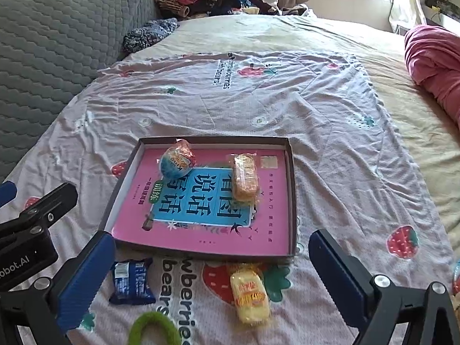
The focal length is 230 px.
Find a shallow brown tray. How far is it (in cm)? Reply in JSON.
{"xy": [292, 188], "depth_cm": 36.0}
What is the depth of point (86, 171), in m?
0.479
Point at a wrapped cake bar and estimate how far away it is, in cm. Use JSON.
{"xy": [245, 178], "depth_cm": 37.6}
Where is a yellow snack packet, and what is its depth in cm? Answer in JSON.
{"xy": [250, 295], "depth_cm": 25.4}
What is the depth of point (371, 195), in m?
0.340
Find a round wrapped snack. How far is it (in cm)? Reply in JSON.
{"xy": [178, 159], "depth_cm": 40.1}
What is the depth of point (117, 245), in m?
0.343
